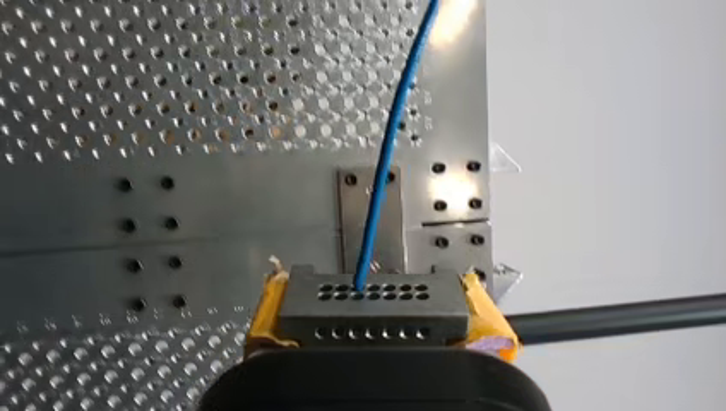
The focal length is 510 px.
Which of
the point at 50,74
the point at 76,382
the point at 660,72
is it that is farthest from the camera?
the point at 660,72

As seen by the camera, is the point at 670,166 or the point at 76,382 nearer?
the point at 76,382

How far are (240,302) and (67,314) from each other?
128mm

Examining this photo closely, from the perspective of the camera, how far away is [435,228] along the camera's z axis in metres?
0.423

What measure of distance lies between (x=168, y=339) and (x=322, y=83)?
233 mm

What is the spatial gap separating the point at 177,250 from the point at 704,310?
19.00 inches

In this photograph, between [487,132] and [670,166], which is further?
[670,166]

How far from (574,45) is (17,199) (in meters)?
0.461

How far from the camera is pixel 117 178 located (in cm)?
38.7

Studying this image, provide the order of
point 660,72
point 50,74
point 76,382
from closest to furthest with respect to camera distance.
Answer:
point 50,74
point 76,382
point 660,72

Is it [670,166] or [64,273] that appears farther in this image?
[670,166]

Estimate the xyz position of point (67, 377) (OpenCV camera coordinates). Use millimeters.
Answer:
(-228, 121, 397)

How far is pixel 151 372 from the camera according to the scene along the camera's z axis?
404 millimetres

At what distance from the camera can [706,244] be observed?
0.490 meters

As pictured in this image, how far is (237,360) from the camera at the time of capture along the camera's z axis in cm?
41.3

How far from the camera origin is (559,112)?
0.461 meters

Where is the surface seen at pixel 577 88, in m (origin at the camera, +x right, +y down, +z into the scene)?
(0.188, -0.116, 0.457)

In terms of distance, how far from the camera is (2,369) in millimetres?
390

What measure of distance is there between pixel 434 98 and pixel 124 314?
29.4 cm

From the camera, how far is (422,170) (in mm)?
416

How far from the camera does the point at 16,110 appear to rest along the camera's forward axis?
1.225 ft

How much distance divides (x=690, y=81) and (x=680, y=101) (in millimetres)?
20

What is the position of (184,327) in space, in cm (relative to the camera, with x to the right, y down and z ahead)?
(-14.2, 8.4, 40.4)
